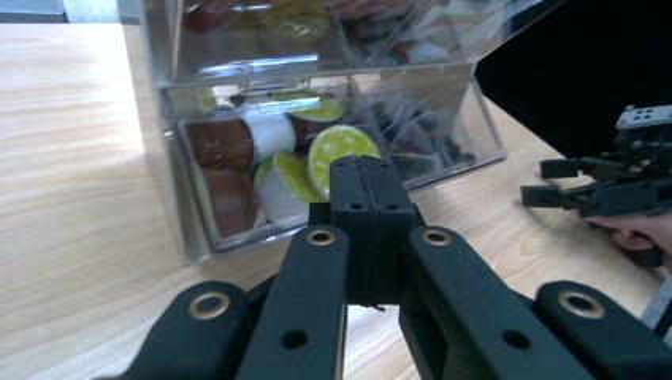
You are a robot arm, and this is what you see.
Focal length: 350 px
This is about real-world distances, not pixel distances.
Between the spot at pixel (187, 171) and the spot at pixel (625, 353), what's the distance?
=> 18.0 centimetres
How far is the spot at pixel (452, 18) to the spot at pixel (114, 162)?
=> 29.0 centimetres
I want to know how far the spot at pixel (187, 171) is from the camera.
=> 18.0 centimetres
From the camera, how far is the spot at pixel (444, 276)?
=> 6.4 centimetres
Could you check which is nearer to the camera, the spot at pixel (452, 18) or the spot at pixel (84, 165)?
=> the spot at pixel (452, 18)
